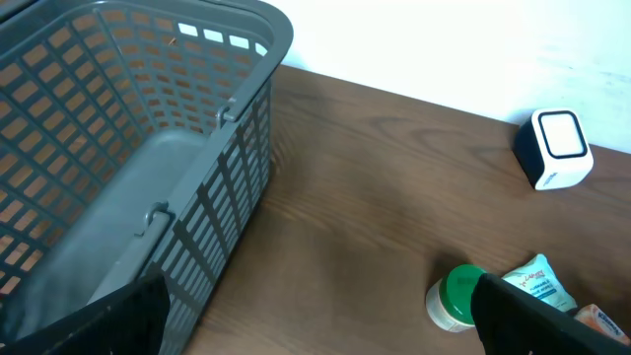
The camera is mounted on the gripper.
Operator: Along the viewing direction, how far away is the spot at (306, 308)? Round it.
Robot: 44cm.
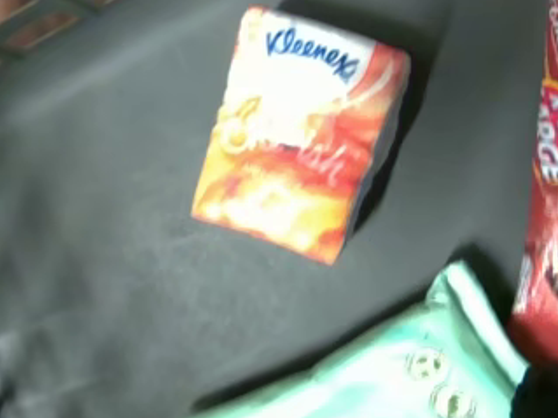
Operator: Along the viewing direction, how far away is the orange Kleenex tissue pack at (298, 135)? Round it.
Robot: 17cm.
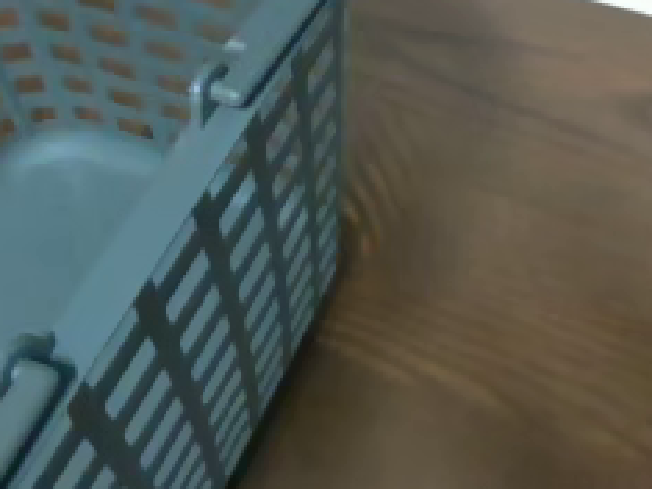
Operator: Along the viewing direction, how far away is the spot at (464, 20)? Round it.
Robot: 68cm.
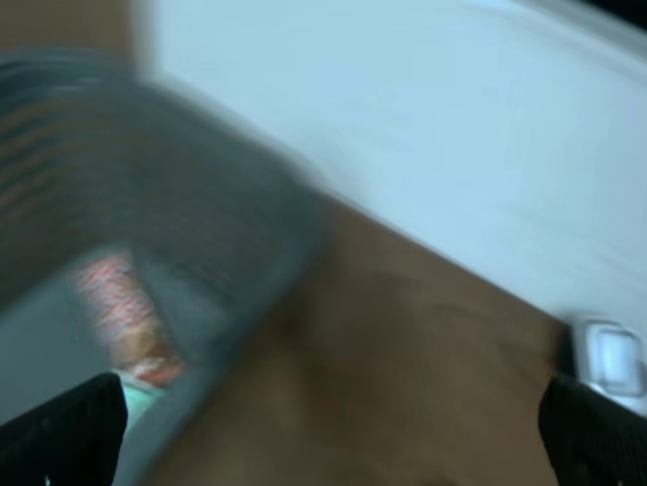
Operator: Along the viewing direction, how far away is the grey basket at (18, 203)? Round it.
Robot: 41cm.
